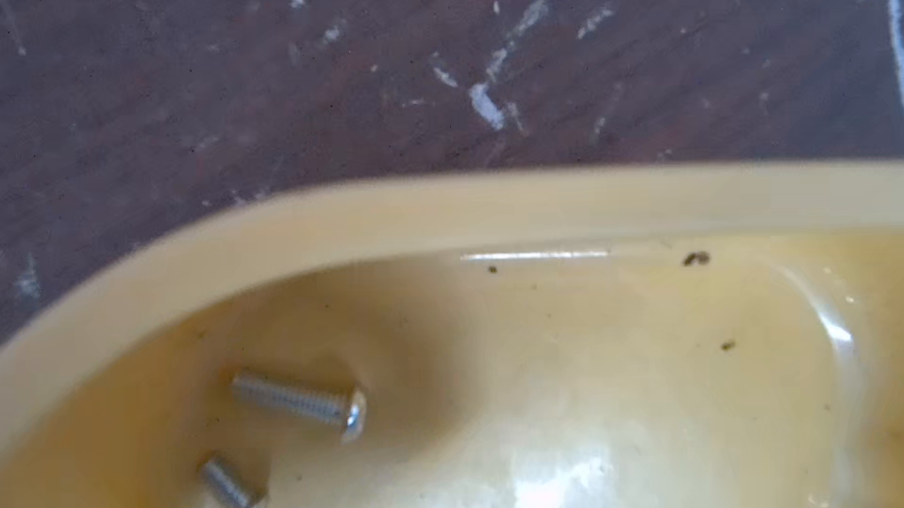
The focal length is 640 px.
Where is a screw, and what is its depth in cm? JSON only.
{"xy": [335, 408], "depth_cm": 11.8}
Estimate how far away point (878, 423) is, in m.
0.128
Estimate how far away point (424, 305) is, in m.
0.119
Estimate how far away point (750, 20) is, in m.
0.123
